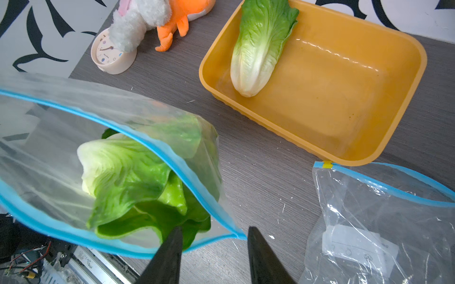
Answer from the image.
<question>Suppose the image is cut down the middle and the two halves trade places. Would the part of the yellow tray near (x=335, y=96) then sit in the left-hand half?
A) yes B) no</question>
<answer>A) yes</answer>
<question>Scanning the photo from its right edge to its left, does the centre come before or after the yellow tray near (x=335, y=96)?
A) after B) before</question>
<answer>A) after</answer>
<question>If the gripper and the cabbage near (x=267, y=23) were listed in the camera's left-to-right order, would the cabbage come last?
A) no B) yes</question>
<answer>B) yes</answer>
